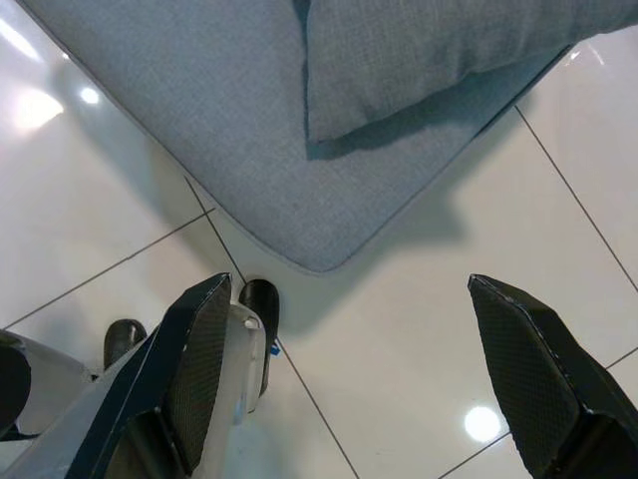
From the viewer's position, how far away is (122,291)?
0.687 m

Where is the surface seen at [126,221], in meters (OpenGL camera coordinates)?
(-0.337, 0.026, -0.700)

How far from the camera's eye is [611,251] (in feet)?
2.324

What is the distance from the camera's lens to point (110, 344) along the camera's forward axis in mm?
659

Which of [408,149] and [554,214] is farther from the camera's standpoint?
[554,214]

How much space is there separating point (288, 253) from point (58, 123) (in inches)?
24.69

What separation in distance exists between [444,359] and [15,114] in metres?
0.849

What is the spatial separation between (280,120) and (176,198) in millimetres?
469

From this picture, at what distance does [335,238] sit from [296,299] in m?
0.428

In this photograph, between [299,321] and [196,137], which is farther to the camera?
[299,321]

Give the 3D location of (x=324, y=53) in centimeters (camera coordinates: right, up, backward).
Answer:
(0.3, 11.5, -25.4)

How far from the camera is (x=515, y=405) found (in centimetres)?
9.0

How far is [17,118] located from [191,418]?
2.663ft

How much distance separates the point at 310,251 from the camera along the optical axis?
0.299 m

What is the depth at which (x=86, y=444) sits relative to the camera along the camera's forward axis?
2.52 inches

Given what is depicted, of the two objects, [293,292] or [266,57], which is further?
[293,292]

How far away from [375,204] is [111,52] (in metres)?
0.237

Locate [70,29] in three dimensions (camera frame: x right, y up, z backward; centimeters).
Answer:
(-20.0, 16.6, -32.3)

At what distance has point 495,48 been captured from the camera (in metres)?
0.244

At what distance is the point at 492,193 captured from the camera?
70.7 centimetres

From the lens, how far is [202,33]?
305 millimetres
